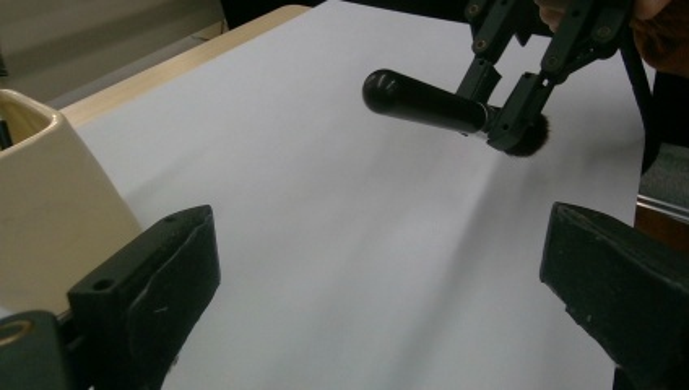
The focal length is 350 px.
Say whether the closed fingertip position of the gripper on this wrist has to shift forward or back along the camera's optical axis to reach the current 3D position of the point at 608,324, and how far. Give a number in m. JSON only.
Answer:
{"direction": "back", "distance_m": 0.041}

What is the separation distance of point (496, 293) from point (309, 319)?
12.0cm

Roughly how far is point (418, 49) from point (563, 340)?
1.317 feet

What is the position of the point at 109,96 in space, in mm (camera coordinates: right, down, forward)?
(-308, -129, 458)

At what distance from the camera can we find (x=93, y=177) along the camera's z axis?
20.4cm

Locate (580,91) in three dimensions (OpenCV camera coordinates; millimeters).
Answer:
(265, -116, 393)

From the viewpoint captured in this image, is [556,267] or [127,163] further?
[127,163]

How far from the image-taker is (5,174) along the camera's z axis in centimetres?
16.6

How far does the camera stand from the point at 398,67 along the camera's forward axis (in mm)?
448

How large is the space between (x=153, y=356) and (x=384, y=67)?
1.440 feet

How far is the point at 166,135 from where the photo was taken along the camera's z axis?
357mm

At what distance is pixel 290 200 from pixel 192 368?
0.14m

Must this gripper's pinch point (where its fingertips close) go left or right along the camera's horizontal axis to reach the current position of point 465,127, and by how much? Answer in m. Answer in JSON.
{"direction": "right", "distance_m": 0.049}

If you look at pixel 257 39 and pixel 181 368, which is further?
pixel 257 39

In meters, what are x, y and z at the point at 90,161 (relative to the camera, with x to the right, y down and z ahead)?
(-0.146, -0.019, 0.201)

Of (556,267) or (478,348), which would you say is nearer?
(556,267)

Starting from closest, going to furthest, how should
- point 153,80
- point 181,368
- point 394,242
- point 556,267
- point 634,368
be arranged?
point 634,368
point 556,267
point 181,368
point 394,242
point 153,80

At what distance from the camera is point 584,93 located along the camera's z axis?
1.278ft

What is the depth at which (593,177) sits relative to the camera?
0.30 metres

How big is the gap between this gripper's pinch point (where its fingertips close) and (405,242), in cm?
14.9

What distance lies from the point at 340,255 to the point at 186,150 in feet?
0.64

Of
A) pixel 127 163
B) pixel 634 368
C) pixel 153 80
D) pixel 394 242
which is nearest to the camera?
pixel 634 368

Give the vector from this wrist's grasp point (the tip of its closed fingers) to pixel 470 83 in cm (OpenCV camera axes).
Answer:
(6.1, -7.0, 8.5)

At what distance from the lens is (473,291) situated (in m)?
0.23

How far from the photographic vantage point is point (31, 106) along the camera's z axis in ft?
0.64

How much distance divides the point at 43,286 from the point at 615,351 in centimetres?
26.2

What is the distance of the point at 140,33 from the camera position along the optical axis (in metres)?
1.45
